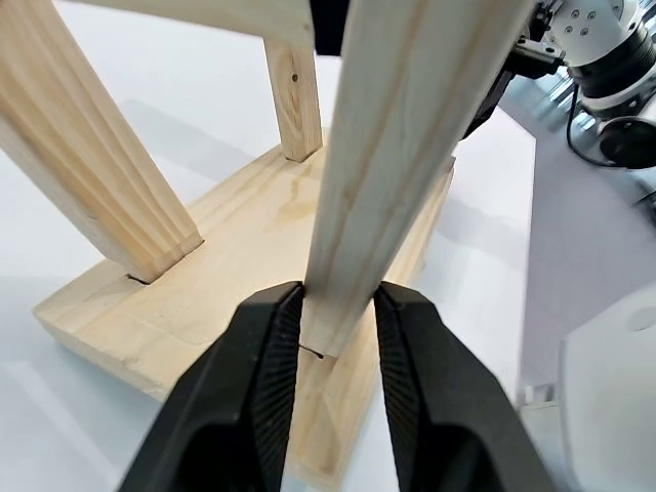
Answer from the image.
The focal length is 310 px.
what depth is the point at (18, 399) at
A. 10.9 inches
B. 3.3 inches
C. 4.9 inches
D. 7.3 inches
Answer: C.
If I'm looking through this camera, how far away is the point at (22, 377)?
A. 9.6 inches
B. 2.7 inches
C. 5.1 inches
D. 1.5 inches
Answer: C.
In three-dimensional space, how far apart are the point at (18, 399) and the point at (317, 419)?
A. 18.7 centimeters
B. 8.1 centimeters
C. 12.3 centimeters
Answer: C.
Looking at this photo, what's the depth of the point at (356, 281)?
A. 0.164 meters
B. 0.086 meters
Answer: B.
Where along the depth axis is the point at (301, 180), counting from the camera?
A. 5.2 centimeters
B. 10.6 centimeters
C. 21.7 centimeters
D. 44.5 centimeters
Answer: C.
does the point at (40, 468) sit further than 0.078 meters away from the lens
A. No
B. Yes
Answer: B.
